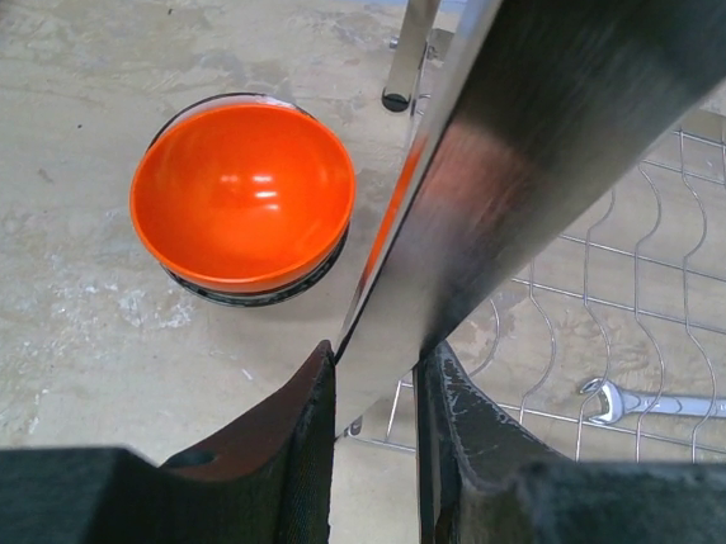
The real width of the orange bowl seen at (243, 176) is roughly eleven centimetres.
